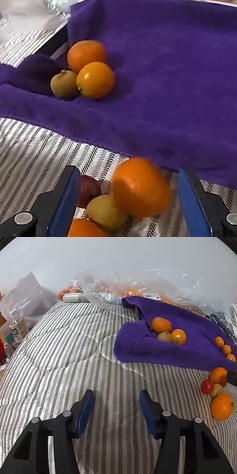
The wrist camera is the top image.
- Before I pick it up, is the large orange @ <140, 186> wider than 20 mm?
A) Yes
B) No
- A
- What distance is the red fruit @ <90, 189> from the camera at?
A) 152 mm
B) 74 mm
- A
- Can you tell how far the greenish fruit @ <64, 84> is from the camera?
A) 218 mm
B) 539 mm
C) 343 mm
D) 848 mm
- A
